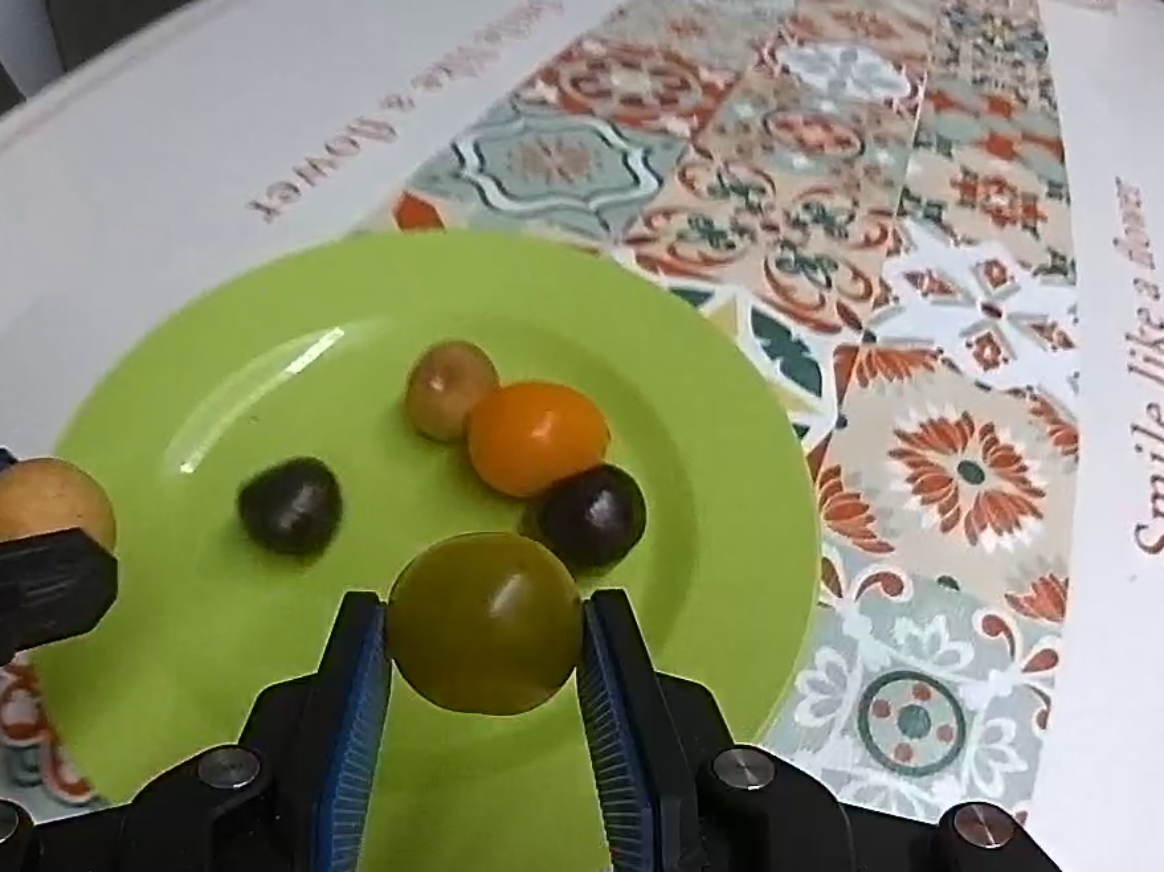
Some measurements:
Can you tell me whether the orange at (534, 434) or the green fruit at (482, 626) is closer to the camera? green fruit
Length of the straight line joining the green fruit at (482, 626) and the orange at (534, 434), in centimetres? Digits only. 10.7
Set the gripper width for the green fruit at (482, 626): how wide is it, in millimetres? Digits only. 28
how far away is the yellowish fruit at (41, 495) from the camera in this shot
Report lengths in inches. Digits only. 5.1
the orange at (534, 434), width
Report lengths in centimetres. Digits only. 3.5
